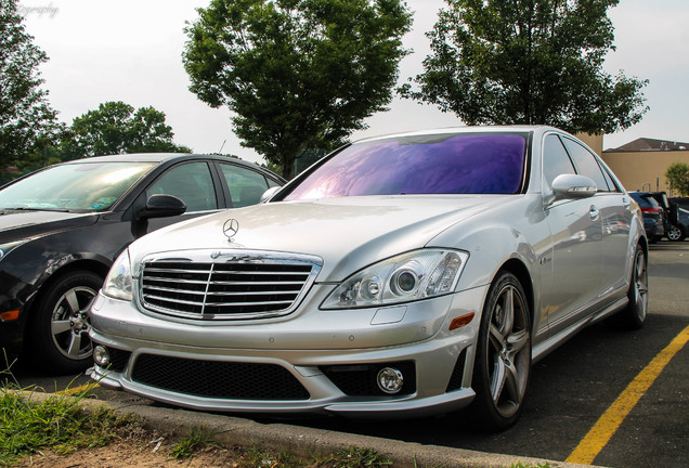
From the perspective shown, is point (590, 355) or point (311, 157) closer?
point (590, 355)

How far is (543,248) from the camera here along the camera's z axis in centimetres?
368

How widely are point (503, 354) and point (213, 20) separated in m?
31.8

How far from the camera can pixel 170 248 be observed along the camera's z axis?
10.7 feet

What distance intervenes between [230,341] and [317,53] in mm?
29609

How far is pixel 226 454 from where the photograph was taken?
275 cm

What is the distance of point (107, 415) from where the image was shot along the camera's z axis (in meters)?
3.14

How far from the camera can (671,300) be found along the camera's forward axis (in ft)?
24.4

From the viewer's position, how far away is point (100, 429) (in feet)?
10.1

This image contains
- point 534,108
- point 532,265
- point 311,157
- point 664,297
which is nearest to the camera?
point 532,265

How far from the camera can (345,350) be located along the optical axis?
2693 millimetres

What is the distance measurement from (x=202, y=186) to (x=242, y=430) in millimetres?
3482

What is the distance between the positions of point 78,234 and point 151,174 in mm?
989

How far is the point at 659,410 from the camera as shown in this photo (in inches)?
140

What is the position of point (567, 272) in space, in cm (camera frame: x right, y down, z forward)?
(129, 22, 400)

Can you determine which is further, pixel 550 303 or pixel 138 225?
pixel 138 225

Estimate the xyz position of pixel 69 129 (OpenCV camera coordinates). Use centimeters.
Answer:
(-1313, -500, 3312)

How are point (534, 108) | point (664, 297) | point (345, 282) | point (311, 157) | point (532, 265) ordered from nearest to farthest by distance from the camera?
point (345, 282) < point (532, 265) < point (664, 297) < point (534, 108) < point (311, 157)

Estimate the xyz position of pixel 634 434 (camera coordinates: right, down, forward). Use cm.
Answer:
(133, 93, 319)

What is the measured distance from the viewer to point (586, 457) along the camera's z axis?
293 cm

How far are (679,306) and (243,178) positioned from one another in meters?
4.55

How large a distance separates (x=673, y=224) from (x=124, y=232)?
74.0ft
